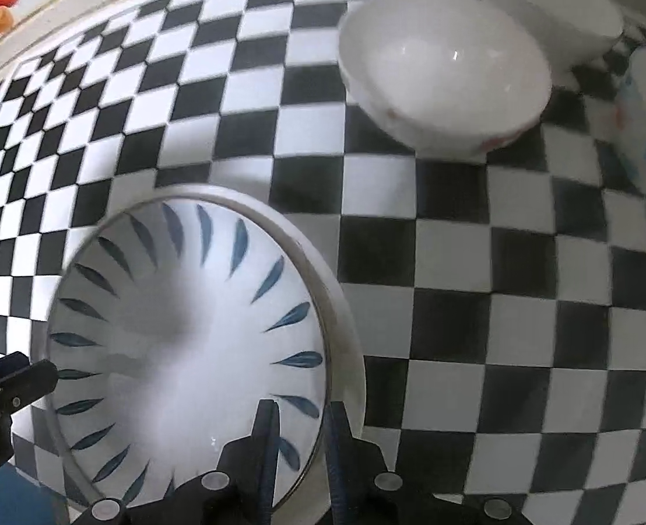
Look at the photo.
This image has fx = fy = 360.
What is the Euclidean distance between point (413, 72) and point (388, 156)? Report lengths in m.
Answer:
0.062
What is the Euclidean distance between point (453, 196) and point (261, 368)? Report lengths in m.
Answer:
0.150
What is the Euclidean distance between point (196, 117) and point (432, 487)? Report lengths in m.
Answer:
0.302
